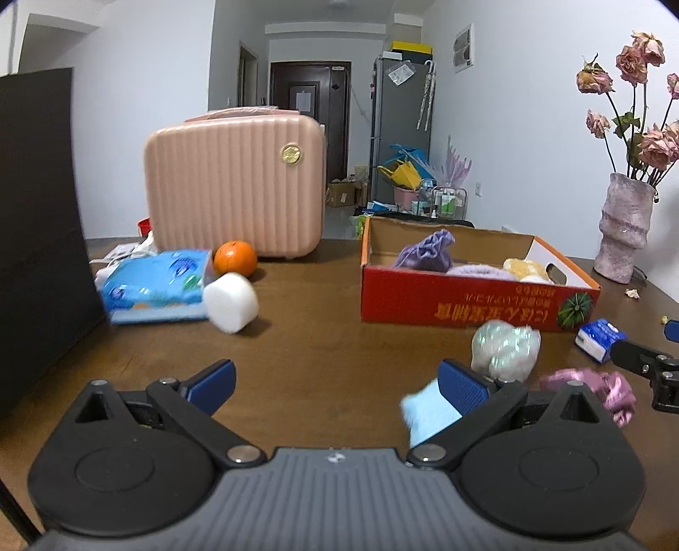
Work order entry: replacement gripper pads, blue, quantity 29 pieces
Camera-to-point [463, 171] range, in m? Return JSON.
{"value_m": 2.002}
Who is nearer to the camera, point [251, 20] or point [576, 338]? Return JSON.
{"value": "point [576, 338]"}
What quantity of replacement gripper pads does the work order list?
29 pieces
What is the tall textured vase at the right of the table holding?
Dried-looking pink flowers
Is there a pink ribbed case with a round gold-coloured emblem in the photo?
Yes, there is
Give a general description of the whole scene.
A brown table in a white-walled room holds a pink ribbed case, an open red box with cloths in it, a vase of flowers and several small items. Black gripper arms with blue pads reach in from the bottom edge. A dark door and a grey fridge can be seen in the background.
Estimate how far point [251, 20] lies from the red cardboard box at [467, 303] in the physical scene. Measure in m. Return JSON.
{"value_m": 4.110}
